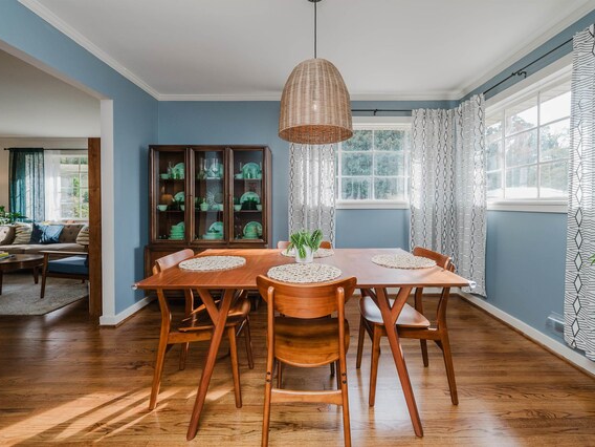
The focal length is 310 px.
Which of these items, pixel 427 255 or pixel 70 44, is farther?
pixel 70 44

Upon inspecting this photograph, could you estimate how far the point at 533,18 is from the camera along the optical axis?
2228 mm

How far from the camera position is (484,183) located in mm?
3047

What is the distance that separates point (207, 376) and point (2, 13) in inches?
95.3

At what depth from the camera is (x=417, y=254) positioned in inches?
86.0

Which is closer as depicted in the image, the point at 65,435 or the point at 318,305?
the point at 318,305

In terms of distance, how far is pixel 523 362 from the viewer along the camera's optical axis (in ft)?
7.04

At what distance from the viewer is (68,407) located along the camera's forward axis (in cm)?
178

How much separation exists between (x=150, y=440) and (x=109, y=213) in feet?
6.90

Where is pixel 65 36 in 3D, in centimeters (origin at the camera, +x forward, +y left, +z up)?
(244, 175, 141)

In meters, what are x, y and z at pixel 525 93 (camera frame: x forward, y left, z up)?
(2.67, -2.00, 1.14)

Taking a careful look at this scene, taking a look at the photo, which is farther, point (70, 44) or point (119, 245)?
point (119, 245)

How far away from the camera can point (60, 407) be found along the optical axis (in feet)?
5.86

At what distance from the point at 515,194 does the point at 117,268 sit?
150 inches

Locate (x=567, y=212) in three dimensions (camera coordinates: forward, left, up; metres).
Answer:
(2.11, -1.89, 0.08)

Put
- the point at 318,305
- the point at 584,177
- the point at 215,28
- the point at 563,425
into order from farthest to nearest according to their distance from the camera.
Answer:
the point at 215,28 → the point at 584,177 → the point at 563,425 → the point at 318,305

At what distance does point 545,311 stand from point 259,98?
354cm

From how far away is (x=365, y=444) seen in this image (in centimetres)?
146

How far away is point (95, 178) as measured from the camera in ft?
10.1

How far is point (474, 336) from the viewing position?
2.60 m

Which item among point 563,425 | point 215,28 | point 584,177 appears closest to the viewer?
point 563,425

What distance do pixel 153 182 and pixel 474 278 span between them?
3.56 metres

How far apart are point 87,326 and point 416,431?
2.89 m
